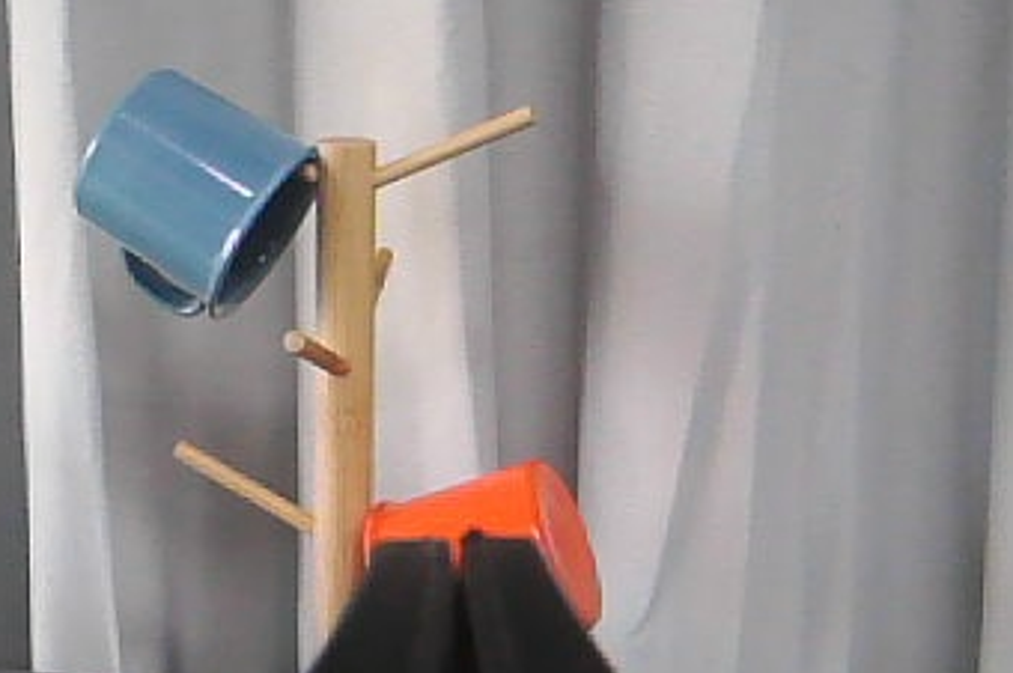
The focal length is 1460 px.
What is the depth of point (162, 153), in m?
0.543
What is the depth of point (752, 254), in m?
0.624
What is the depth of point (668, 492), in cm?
66.3
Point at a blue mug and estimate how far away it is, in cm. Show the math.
Location: (198, 189)
Edges: (98, 133), (279, 253)
Size in pixels = sqrt((279 - 98)**2 + (253 - 133)**2) = 217 px
True size ~ 8.2 cm
Distance from the camera = focal length * true size / size in pixels = 1460 * 8.2 / 217 = 55.2 cm
